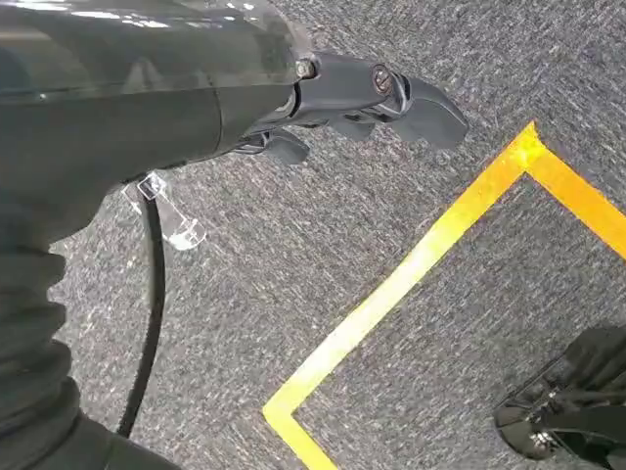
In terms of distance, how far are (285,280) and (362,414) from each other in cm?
18.5

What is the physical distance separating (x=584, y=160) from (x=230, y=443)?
1.771 feet

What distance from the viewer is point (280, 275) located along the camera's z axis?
1.744 feet

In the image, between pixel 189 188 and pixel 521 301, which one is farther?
pixel 189 188

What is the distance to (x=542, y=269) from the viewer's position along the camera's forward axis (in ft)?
1.37

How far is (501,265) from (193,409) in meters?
0.43

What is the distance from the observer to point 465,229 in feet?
1.48

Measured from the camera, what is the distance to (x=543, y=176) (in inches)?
16.57

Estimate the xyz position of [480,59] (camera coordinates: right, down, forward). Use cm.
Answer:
(18.7, -19.6, 44.9)

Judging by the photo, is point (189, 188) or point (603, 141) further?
point (189, 188)

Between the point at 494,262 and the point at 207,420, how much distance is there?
415 millimetres

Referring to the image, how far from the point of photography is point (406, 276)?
472 mm

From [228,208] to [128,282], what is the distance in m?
0.19

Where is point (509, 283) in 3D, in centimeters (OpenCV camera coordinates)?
(21.1, 5.2, 43.1)

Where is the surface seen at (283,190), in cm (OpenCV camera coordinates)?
(-3.6, -5.6, 53.4)

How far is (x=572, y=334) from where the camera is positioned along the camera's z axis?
405 mm

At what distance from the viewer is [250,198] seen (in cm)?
55.0

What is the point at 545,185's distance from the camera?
420mm

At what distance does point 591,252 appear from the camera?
1.317 ft

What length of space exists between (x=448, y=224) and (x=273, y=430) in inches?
13.09

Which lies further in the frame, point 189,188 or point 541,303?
point 189,188
